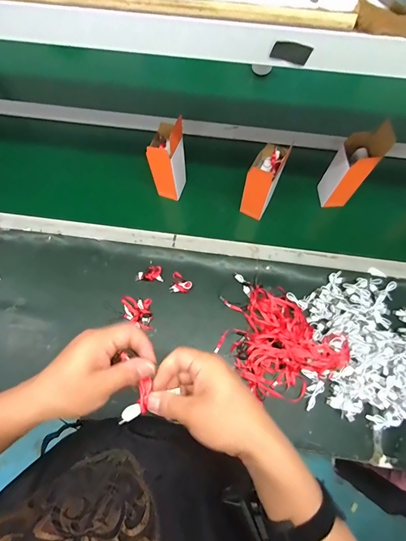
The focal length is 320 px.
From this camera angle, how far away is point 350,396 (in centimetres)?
67.0

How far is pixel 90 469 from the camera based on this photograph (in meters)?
0.330

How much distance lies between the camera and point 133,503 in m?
0.303

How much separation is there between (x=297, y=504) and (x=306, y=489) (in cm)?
1.5

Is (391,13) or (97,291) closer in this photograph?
(391,13)

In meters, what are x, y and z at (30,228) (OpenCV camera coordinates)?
(-0.439, -0.106, 0.827)

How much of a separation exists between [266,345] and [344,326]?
0.169m

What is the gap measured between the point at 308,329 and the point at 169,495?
477mm

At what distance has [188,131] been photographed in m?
0.906

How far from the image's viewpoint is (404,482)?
70.3 cm

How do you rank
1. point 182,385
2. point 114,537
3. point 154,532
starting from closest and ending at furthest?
1. point 114,537
2. point 154,532
3. point 182,385

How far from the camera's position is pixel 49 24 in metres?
0.334

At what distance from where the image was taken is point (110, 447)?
365mm

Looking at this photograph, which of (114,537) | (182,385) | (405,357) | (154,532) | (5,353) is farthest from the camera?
(5,353)

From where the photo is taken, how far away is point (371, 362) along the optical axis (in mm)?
682

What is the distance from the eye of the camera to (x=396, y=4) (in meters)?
0.280

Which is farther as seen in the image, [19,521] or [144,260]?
[144,260]

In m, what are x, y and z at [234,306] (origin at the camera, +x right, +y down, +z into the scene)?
(0.073, 0.085, 0.760)

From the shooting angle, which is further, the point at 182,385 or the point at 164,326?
the point at 164,326

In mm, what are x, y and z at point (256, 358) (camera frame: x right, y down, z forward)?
(113, 187, 688)

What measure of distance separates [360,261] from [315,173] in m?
0.255

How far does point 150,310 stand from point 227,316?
181 mm

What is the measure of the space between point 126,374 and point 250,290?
47.8 cm
